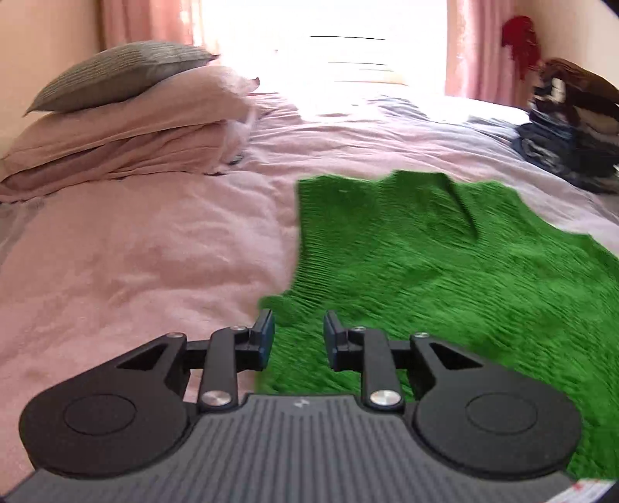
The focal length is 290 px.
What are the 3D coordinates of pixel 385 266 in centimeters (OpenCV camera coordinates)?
(7.6, 1.9, 25.0)

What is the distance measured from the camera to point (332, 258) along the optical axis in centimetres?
26.3

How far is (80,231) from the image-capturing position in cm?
33.4

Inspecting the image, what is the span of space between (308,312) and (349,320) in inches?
1.22

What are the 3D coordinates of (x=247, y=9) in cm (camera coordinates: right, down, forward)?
(-28.6, -126.5, 115.2)

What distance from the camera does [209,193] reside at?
0.39 meters

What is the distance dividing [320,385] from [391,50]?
266.7 cm

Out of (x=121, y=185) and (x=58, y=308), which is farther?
(x=121, y=185)

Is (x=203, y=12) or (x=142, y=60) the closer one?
(x=142, y=60)

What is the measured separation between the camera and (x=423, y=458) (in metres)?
0.04

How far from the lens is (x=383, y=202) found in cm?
31.7

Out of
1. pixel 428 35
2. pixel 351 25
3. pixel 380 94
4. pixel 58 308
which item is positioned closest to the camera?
pixel 58 308

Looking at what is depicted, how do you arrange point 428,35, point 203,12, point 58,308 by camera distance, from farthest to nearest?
point 428,35 → point 203,12 → point 58,308

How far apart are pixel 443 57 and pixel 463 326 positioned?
1.99 metres

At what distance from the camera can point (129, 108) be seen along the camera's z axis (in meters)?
0.46

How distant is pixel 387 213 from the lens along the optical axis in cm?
30.9

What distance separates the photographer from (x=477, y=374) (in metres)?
0.06

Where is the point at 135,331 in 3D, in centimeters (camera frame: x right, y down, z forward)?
(-13.6, 7.1, 20.4)

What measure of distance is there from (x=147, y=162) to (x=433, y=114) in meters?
0.84

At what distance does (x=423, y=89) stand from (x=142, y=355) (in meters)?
2.35

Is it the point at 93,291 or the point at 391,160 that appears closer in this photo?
the point at 93,291

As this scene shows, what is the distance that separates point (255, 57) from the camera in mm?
1334

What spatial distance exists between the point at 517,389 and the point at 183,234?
0.32 metres
